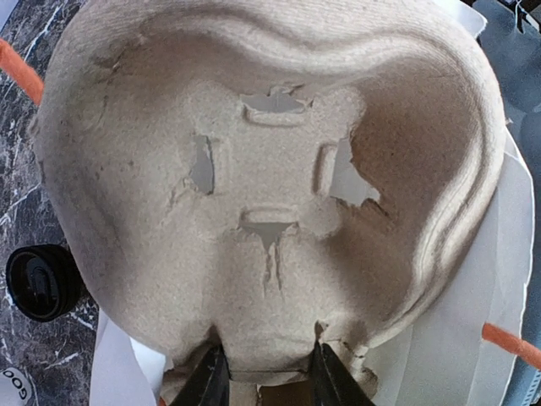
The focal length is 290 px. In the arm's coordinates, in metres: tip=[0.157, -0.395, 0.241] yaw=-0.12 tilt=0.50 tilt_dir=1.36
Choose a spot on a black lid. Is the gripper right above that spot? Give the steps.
Black lid: pixel (44, 282)
Going straight down, the gripper lands at: (270, 357)
Offset right in the image ≈ -0.254 m
Offset up in the image ≈ -0.018 m (as if seen from straight overhead; perspective puts the point's pixel above the landing spot)
Image right, in the arm's axes = (cos(yaw), sin(yaw)) = (cos(-0.12), sin(-0.12)) = (0.993, -0.120)
Image up, in the arm's axes = (-sin(yaw), cos(yaw)) = (0.120, 0.993)
Move = offset right * image right + offset up * image up = -0.254 * (0.993, -0.120) + (-0.018) * (0.120, 0.993) = (-0.254, 0.013) m
Target = tip + move = (0.157, -0.395) + (-0.254, 0.013) = (-0.097, -0.382) m
Length of the move = sqrt((-0.254)^2 + 0.013^2) = 0.254 m
Lined up (within 0.02 m)? 0.254 >= 0.02, so no
